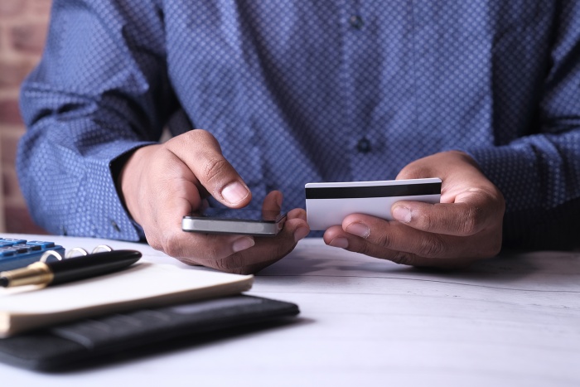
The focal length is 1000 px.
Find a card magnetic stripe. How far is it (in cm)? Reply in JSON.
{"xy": [375, 191], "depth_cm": 63.7}
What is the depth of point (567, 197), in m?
0.833
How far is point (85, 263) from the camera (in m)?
0.547
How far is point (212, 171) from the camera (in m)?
0.644
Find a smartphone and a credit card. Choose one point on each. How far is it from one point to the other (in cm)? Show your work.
Smartphone: pixel (234, 221), depth ≈ 60.3 cm
Credit card: pixel (364, 199), depth ≈ 64.1 cm
Offset in the image plane ≈ 8.2 cm
Depth offset = 64.1 − 60.3 = 3.8 cm
Total distance = √(offset in the image plane² + depth offset²) = √(8.2² + 3.8²) = 9.0 cm
